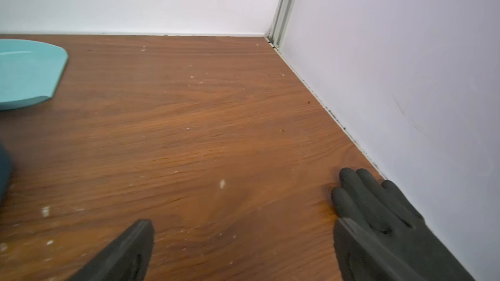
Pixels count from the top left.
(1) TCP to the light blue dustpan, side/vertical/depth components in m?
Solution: left 0.347, up 0.013 and forward 0.230
